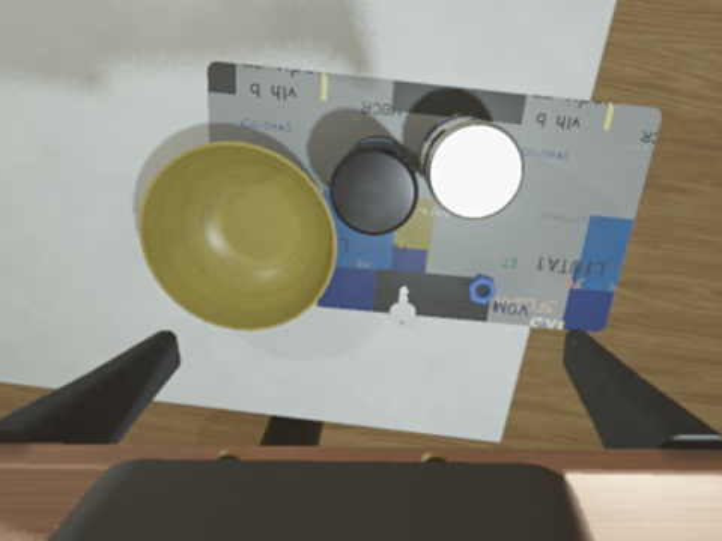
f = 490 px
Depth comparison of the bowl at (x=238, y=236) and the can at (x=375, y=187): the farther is the bowl.
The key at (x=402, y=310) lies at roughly 513 millimetres from the camera.
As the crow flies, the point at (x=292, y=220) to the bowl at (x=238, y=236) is 58 millimetres.
